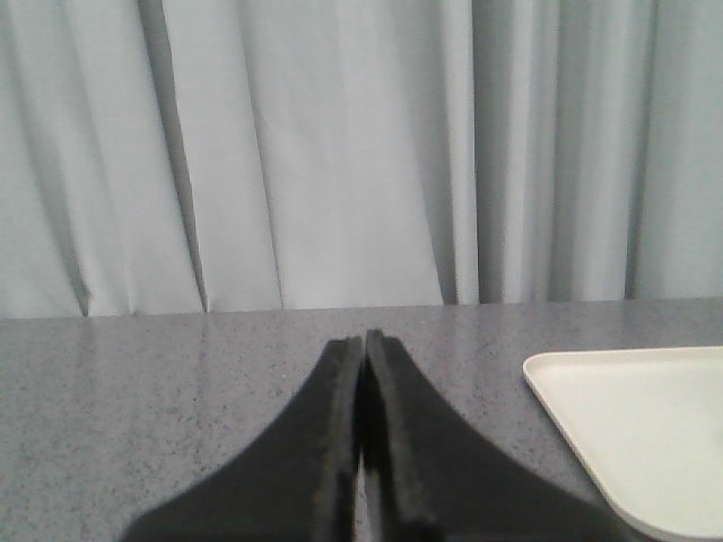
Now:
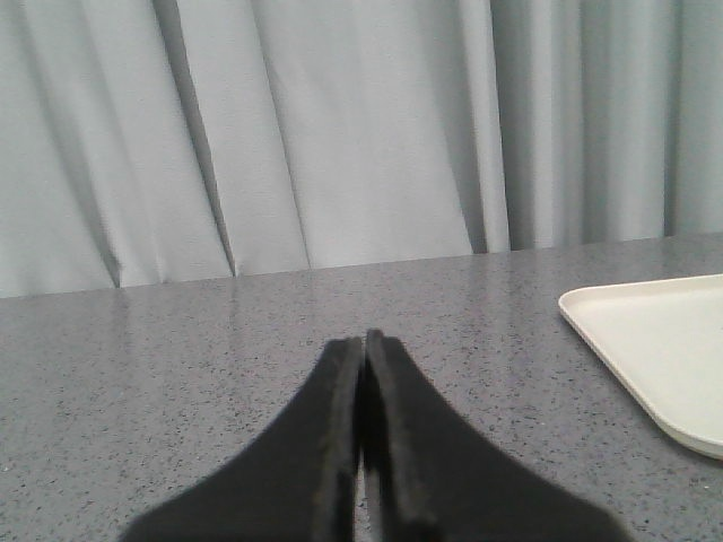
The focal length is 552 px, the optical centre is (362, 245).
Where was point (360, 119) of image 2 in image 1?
[342, 167]
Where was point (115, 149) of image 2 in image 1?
[95, 179]
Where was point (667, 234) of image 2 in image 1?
[627, 298]
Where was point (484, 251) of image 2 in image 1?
[454, 302]
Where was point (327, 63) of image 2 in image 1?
[313, 112]
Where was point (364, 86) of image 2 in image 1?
[348, 136]
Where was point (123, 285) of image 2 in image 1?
[92, 314]
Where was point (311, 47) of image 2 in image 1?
[299, 95]
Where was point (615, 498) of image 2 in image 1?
out of view
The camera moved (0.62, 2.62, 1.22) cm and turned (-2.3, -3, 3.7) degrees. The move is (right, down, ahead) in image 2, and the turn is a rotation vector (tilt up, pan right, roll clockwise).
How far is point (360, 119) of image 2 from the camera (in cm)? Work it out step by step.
Match in image 1: (342, 167)
Lens distortion: small
Without the rotation = (342, 167) rotated by (2.3, 3, -3.7) degrees = (365, 145)
Parallax in y = 145 - 119 = 26 px
Pixels from centre = 145 - 245 = -100 px
Depth = (focal length * move down - pixels from centre * move ahead) / parallax = (552 * 2.62 - (-100) * 1.22) / 26 = (1446.24 - (-122)) / 26 = 1568.24 / 26 = 60.3 cm
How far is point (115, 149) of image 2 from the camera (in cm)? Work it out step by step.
Match in image 1: (95, 179)
Lens distortion: small
Without the rotation = (95, 179) rotated by (2.3, 3, -3.7) degrees = (124, 174)
Parallax in y = 174 - 149 = 25 px
Pixels from centre = 174 - 245 = -71 px
Depth = (focal length * move down - pixels from centre * move ahead) / parallax = (552 * 2.62 - (-71) * 1.22) / 25 = (1446.24 - (-86.62)) / 25 = 1532.86 / 25 = 61.3 cm
